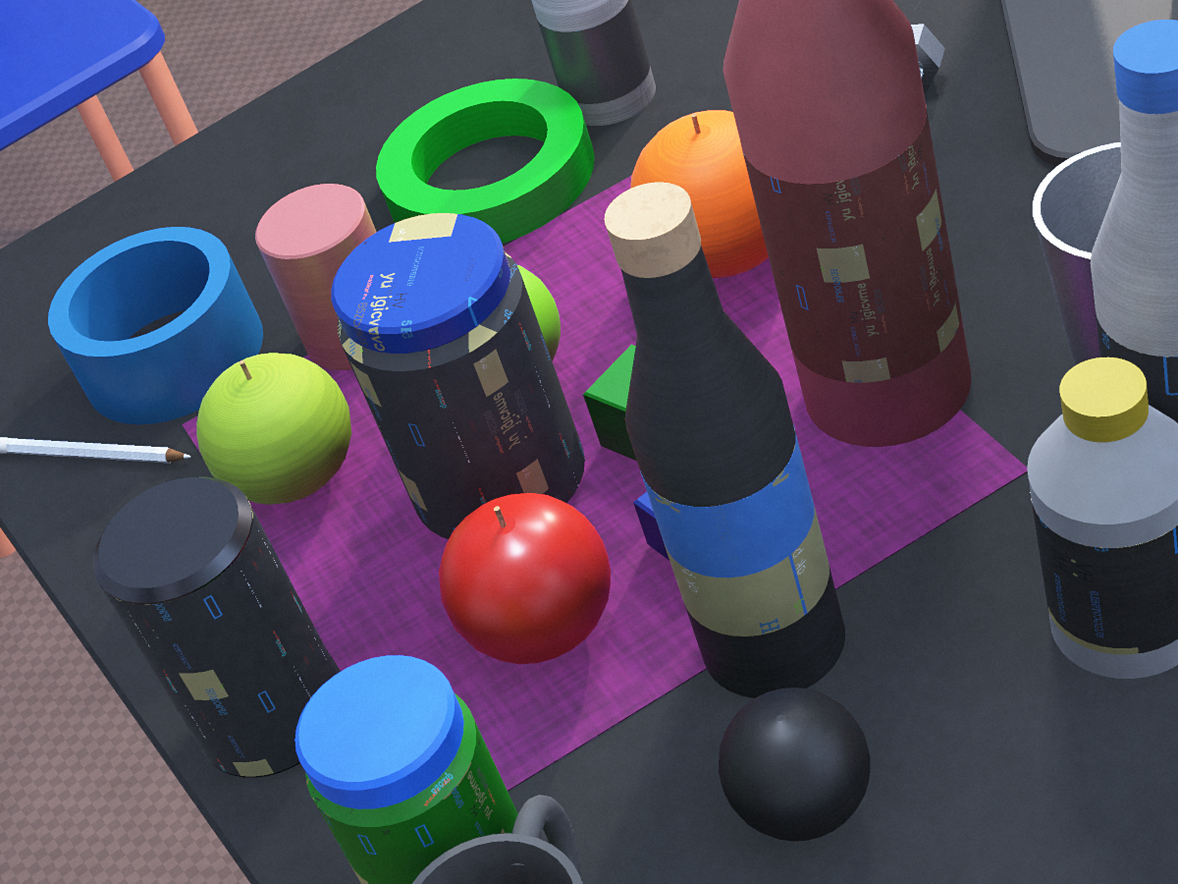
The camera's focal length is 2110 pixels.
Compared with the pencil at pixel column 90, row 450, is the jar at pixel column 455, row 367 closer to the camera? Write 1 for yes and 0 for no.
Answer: 1
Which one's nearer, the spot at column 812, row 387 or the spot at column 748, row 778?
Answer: the spot at column 748, row 778
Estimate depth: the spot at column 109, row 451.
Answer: 41.5 in
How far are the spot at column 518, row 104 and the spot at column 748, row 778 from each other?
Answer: 19.6 in
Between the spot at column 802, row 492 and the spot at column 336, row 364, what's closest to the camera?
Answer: the spot at column 802, row 492
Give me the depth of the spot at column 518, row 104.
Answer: 45.3 in
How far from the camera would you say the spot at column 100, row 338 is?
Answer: 43.7 in
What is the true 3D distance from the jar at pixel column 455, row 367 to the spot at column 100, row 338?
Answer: 12.3 in
